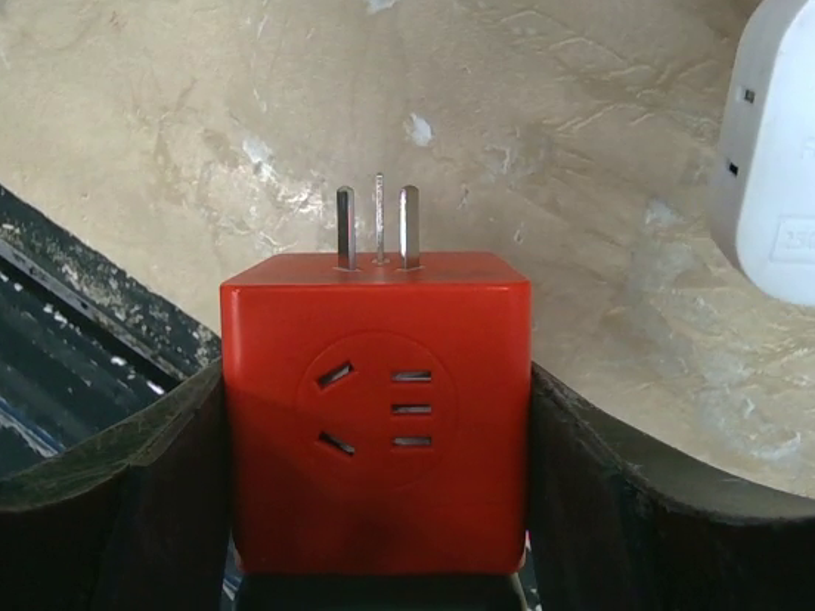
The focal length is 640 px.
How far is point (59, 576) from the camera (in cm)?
6.1
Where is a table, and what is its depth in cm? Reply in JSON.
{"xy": [92, 65], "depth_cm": 23.9}
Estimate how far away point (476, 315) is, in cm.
11.8
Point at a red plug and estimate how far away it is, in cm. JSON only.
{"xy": [375, 412], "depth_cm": 12.0}
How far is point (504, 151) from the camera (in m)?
0.199
